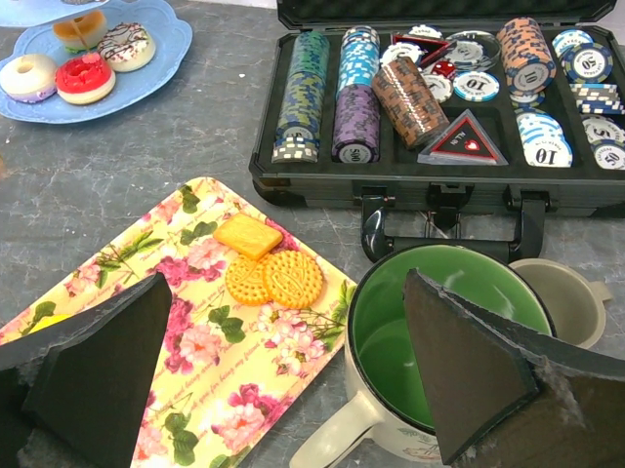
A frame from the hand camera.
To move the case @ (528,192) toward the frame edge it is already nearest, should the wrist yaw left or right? left
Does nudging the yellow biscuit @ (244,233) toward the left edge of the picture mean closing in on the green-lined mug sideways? no
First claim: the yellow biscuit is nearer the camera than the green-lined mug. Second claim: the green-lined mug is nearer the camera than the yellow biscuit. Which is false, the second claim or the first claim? the first claim
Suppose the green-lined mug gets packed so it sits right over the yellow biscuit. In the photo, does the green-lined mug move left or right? left
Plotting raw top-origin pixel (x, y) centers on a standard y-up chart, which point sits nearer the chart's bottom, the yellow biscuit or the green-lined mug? the yellow biscuit
